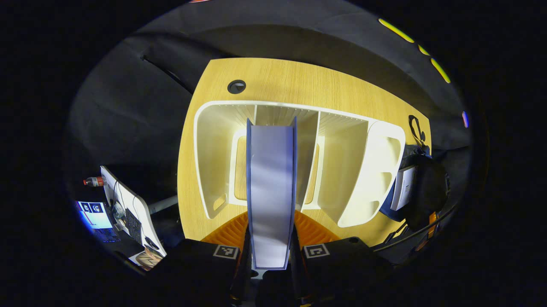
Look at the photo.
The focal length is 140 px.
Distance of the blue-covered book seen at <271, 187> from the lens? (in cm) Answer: Roughly 10 centimeters.
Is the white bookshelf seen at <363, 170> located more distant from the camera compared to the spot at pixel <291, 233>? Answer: Yes.
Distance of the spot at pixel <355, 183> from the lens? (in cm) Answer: Roughly 19 centimeters.
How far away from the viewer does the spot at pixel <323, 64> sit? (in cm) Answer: Roughly 33 centimeters.
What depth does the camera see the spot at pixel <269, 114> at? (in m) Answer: Roughly 0.19 meters.
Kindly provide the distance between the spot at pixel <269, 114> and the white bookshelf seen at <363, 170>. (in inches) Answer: Roughly 7 inches.
